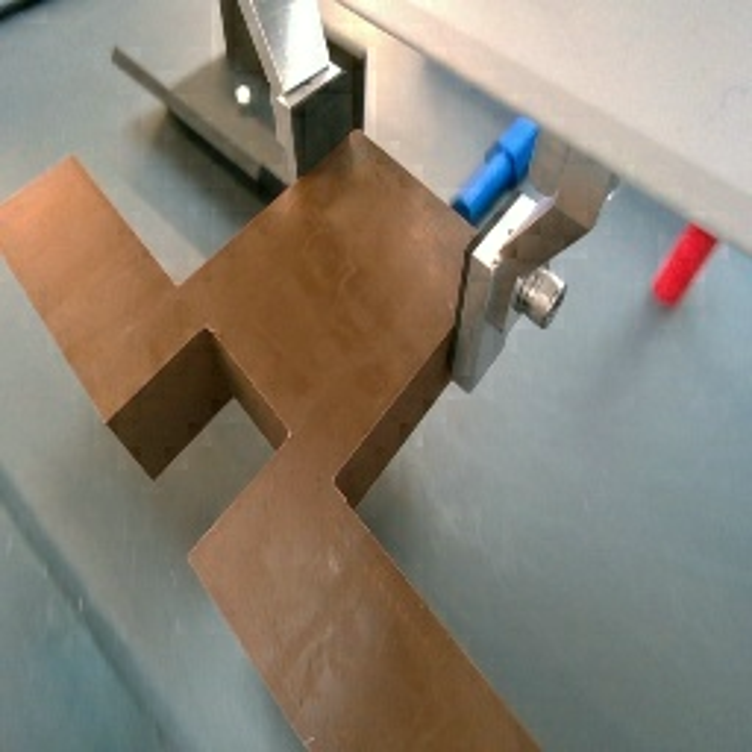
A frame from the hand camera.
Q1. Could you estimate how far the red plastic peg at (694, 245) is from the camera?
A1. approx. 22.6 cm

